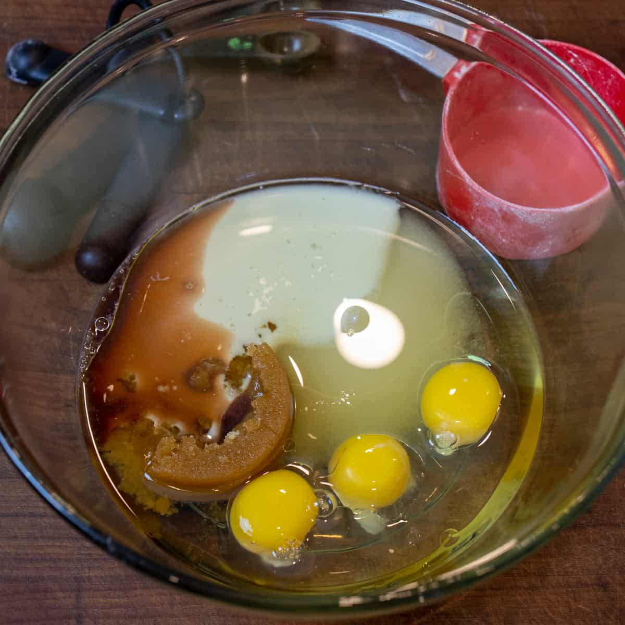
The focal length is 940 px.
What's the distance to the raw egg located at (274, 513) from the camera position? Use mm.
390 millimeters.
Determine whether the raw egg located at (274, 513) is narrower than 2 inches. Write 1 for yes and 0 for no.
1
